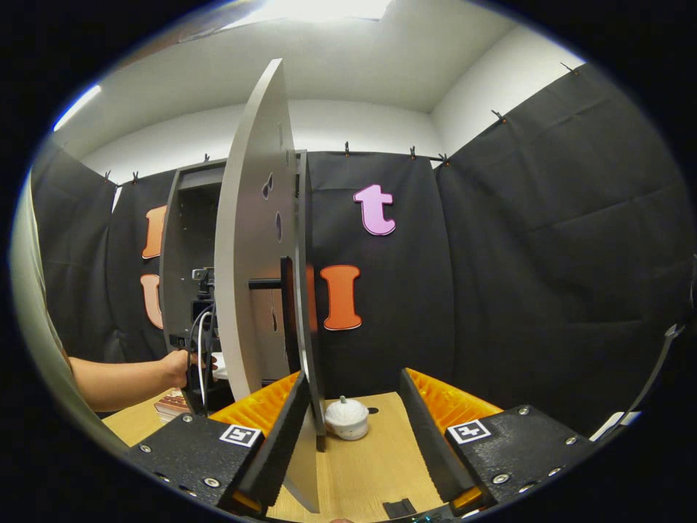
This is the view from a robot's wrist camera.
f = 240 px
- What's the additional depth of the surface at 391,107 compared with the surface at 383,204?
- approximately 69.5 centimetres
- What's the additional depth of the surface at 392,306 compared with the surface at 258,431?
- approximately 66.4 centimetres
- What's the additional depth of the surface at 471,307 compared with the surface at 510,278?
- approximately 12.2 centimetres
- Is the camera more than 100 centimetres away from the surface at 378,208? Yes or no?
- no
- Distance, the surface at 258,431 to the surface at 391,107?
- approximately 207.8 centimetres
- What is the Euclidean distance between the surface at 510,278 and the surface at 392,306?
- approximately 38.8 centimetres
